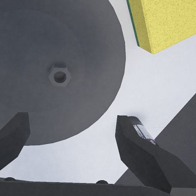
[request] I need to know: is pixel (38,22) nearer the camera than pixel (28,88) is?
[reply] yes
[request] Pixel (175,13) is how far from the camera? Round it. Spell it out.
[reply] eighteen centimetres
[request] In this image, which is closer: pixel (65,107) or the plate located at (23,60)?
[reply] the plate located at (23,60)
[request] Say whether the sponge located at (163,22) is located less than 10 centimetres from the camera that shot this.
[reply] no
[request] Which one is closer to the lens, pixel (27,51) or pixel (145,79), in this image?
[reply] pixel (27,51)
[request] Can you tell how far pixel (109,161) is from the camera? Round it. Spell it out.
[reply] thirty-five centimetres
